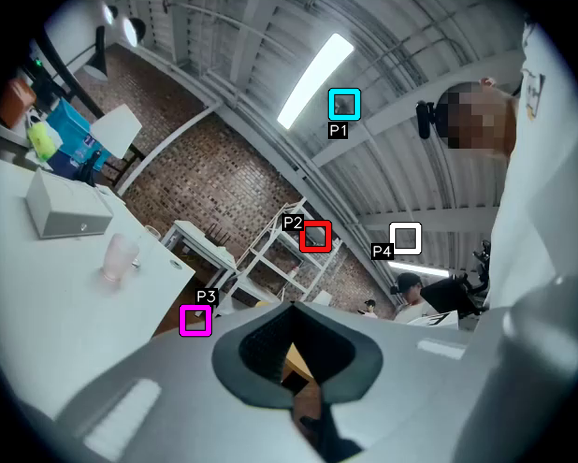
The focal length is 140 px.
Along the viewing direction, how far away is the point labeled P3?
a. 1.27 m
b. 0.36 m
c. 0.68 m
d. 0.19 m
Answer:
a. 1.27 m
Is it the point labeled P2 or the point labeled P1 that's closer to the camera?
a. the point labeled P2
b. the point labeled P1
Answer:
b. the point labeled P1
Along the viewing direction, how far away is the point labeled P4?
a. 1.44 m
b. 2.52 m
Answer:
b. 2.52 m
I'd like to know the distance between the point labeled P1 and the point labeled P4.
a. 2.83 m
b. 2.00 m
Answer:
a. 2.83 m
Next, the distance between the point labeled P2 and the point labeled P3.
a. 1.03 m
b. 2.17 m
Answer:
b. 2.17 m
